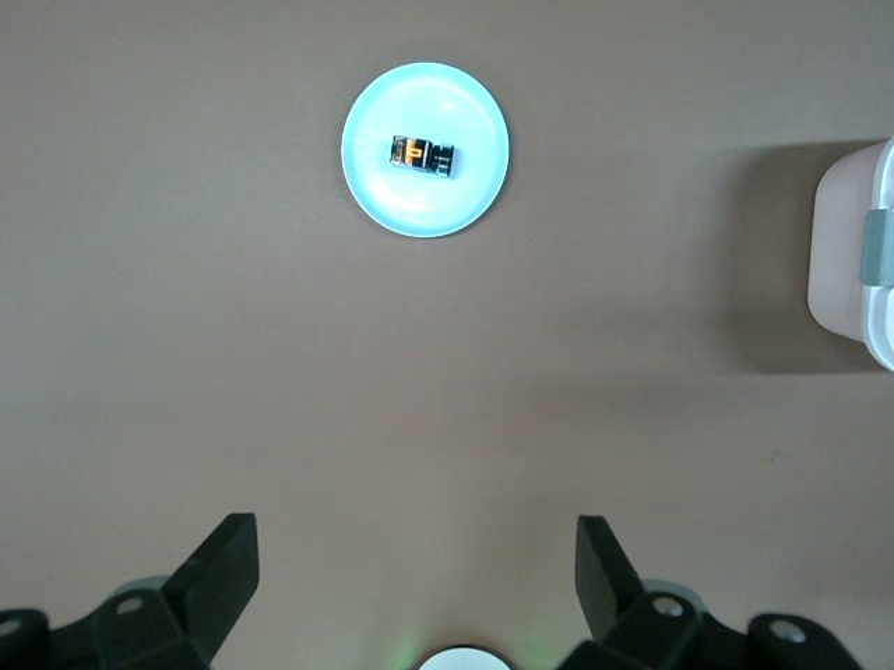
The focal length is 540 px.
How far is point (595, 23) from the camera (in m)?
0.58
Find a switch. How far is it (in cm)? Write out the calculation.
Location: (426, 155)
Edge pixels: (392, 149), (452, 162)
Apparent size = √((452 − 392)² + (162 − 149)²) = 61 px
True size ≈ 6.6 cm
Depth = focal length × true size / apparent size = 540 × 6.6 / 61 = 58.4 cm
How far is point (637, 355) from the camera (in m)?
0.64
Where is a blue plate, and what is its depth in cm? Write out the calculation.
Location: (421, 215)
Edge pixels: (425, 63), (425, 237)
Apparent size = 237 − 63 = 174 px
True size ≈ 18.6 cm
Depth = focal length × true size / apparent size = 540 × 18.6 / 174 = 57.7 cm
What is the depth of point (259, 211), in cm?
63.3
